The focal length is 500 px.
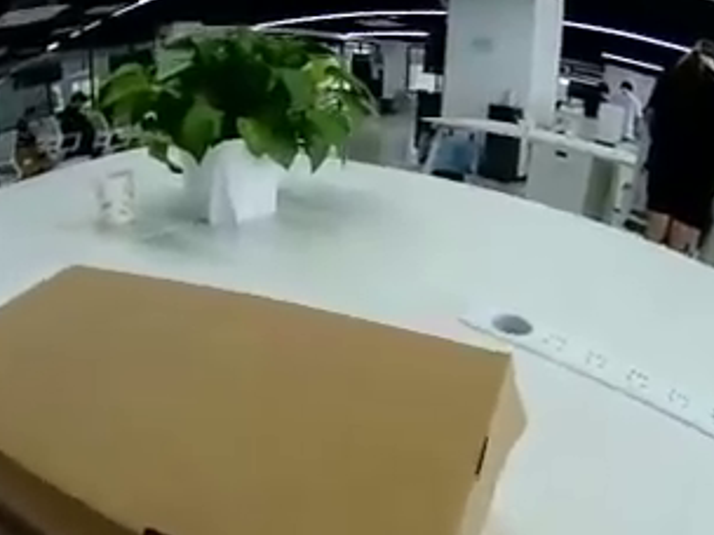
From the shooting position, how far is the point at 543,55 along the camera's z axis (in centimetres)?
506.3

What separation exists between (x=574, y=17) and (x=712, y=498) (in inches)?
277.20

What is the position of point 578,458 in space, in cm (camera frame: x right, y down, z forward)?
(14.9, 11.7, 28.6)

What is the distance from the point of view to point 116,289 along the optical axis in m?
0.254

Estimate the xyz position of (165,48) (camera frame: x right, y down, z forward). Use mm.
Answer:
(-235, -303, 574)

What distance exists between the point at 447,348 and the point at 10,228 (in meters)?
0.945

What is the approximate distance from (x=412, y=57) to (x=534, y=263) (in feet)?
20.308

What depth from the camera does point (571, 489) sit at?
0.260m

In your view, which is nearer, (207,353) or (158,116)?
(207,353)

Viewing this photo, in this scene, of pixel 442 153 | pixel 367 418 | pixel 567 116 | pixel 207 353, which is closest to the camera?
pixel 367 418

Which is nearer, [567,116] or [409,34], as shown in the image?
[567,116]

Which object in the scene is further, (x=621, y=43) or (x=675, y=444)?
(x=621, y=43)

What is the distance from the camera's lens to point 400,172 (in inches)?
46.58

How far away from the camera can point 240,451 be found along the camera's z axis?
5.62 inches

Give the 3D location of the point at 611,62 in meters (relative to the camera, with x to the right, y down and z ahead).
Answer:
(3.428, -3.062, 5.835)

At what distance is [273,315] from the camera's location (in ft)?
0.740

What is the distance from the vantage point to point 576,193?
2.927 m

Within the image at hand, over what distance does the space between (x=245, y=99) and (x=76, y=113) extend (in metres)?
5.838

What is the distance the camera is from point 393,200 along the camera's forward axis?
2.931 feet

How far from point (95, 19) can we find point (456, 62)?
469.2 centimetres

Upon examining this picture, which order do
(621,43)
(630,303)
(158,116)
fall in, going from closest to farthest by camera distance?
1. (630,303)
2. (158,116)
3. (621,43)

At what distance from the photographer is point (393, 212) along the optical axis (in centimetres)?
82.0

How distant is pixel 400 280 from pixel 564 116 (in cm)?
515.0
